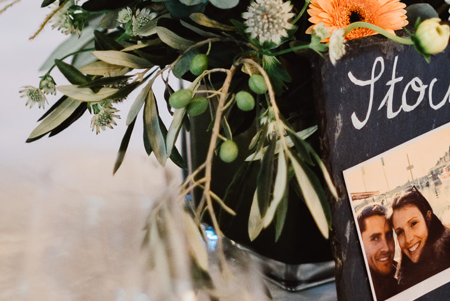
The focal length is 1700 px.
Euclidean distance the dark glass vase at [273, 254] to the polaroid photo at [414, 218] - 10 centimetres
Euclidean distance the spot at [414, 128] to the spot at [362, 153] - 4 centimetres
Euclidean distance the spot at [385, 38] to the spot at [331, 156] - 8 centimetres
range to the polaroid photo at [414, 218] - 100 centimetres
